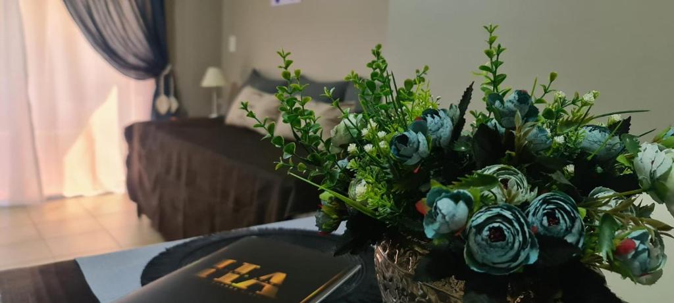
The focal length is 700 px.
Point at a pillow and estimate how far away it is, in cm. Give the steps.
Position in the image: (324, 119)
Opposite edges: (274, 132), (355, 106)
Span in the image = √((355 − 274)² + (132 − 106)²) = 85 px
True span ≈ 59.8 cm
Distance from the camera = focal length × true span / span in the image = 700 × 59.8 / 85 = 492.5 cm
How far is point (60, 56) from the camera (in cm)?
608.2
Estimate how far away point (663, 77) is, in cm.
267.8
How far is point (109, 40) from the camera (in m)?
6.279
